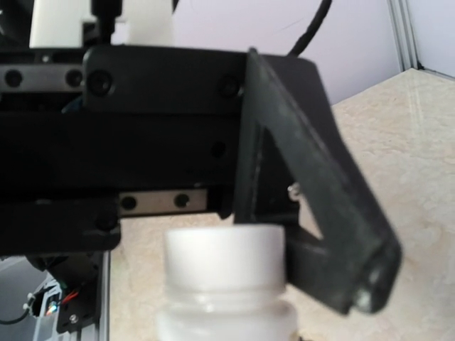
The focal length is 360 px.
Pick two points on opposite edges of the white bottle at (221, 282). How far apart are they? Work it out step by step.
Actual size ≈ 2.7 cm
Endpoints: (166, 282), (285, 282)
Size in the image = 285 − 166 = 119 px
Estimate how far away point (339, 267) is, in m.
0.065
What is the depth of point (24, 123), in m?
0.103
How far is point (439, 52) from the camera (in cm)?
67.9
